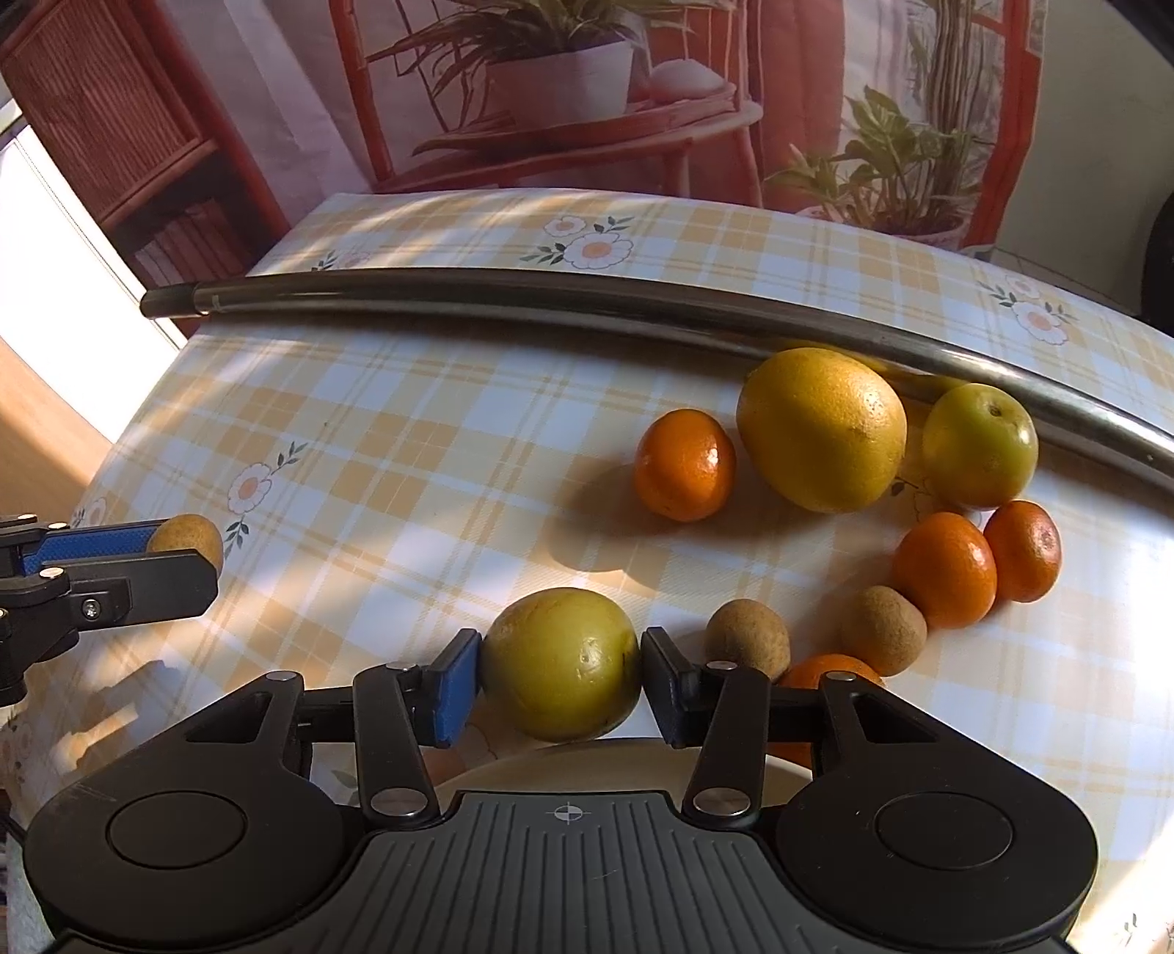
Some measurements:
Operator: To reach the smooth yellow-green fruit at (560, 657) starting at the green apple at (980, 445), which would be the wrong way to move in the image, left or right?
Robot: right
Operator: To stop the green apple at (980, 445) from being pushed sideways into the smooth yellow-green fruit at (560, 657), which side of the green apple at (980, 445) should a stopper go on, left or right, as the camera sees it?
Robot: left
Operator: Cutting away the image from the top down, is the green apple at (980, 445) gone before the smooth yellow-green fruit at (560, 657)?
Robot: yes
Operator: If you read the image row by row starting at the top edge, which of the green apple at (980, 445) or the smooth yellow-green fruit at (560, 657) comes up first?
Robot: the green apple
